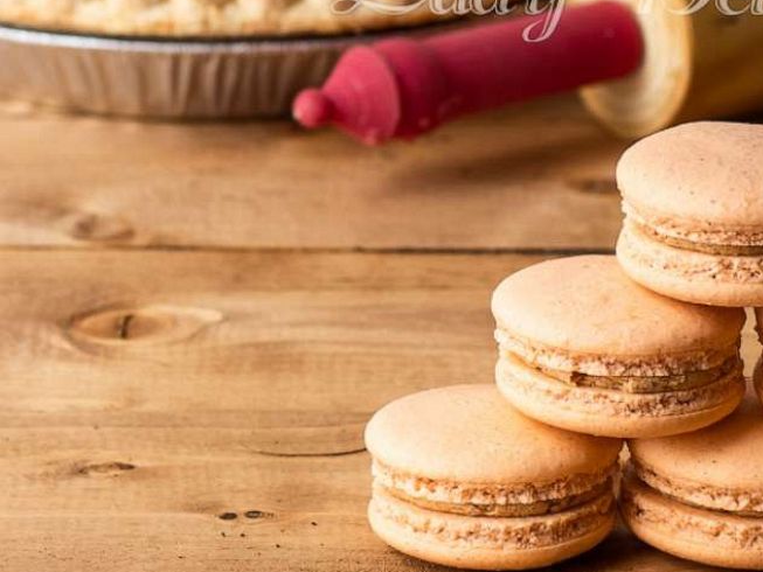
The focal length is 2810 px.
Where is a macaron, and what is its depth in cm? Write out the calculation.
Pixel: (485, 481)
Edge pixels: (370, 458), (614, 509)
Size in pixels = sqrt((614 - 370)^2 + (509 - 458)^2) = 249 px
Real size ≈ 4.6 cm
Distance from the camera = focal length * real size / size in pixels = 2810 * 4.6 / 249 = 51.9 cm
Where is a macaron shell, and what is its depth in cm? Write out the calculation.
Pixel: (477, 440)
Edge pixels: (367, 426), (615, 459)
Size in pixels = sqrt((615 - 367)^2 + (459 - 426)^2) = 250 px
Real size ≈ 4.7 cm
Distance from the camera = focal length * real size / size in pixels = 2810 * 4.7 / 250 = 52.8 cm
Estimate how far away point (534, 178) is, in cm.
70.8
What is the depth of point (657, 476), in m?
0.530
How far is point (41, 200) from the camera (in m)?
0.688
